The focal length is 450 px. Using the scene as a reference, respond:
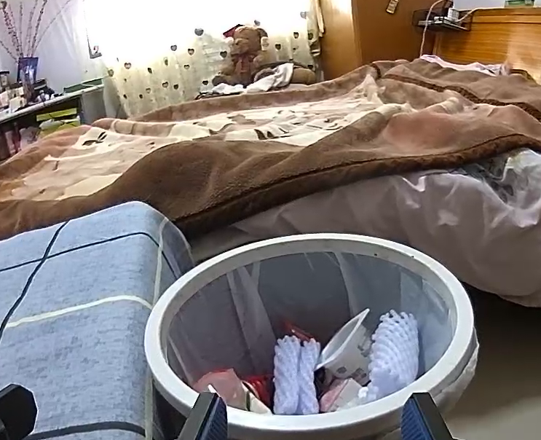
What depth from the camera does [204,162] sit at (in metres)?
0.80

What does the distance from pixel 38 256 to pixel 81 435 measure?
1.150ft

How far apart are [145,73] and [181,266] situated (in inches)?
96.32

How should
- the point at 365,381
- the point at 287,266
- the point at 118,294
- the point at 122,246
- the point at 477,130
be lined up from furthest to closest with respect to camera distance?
1. the point at 477,130
2. the point at 122,246
3. the point at 287,266
4. the point at 118,294
5. the point at 365,381

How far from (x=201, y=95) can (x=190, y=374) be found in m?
2.49

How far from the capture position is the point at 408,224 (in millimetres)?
754

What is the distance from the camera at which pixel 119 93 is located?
2.69 meters

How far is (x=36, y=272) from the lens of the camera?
1.557 feet

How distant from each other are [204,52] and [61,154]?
149.5 centimetres

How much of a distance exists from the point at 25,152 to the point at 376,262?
1521 mm

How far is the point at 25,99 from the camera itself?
8.151 ft

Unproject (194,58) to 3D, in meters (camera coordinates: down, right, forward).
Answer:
(-1.059, -0.504, 2.771)

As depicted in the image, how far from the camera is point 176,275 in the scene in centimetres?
56.7

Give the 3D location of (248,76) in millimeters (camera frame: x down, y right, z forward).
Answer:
(-904, -146, 2713)

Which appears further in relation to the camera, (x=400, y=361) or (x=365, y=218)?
(x=365, y=218)

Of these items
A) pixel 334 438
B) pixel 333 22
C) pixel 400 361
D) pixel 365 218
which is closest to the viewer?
pixel 334 438

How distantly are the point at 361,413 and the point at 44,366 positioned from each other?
239 mm

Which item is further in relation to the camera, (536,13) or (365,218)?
(536,13)

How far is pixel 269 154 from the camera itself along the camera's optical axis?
0.81 metres

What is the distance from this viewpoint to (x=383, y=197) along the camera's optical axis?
74.9 cm

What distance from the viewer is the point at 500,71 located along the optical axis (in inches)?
56.48

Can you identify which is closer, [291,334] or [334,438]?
[334,438]

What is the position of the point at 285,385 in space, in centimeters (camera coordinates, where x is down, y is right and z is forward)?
(12.8, 1.1, 33.2)
